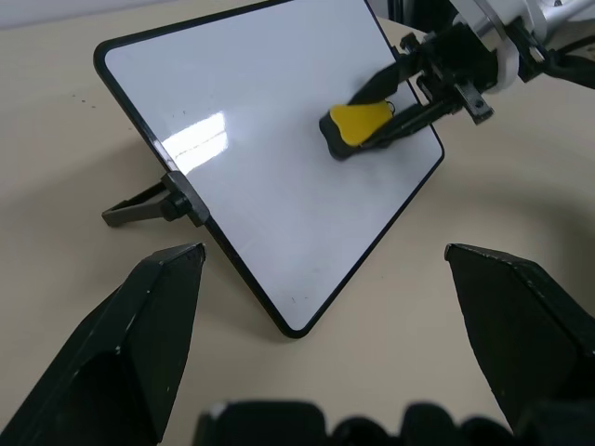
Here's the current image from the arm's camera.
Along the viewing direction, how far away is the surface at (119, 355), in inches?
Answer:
2.2 in
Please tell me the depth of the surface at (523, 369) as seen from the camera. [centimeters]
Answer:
6.8 cm
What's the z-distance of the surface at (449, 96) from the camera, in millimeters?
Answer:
218 mm
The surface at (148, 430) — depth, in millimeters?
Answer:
63 mm
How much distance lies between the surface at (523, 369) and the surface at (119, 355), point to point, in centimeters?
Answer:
7.2 cm
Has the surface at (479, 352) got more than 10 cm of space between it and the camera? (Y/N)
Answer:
N
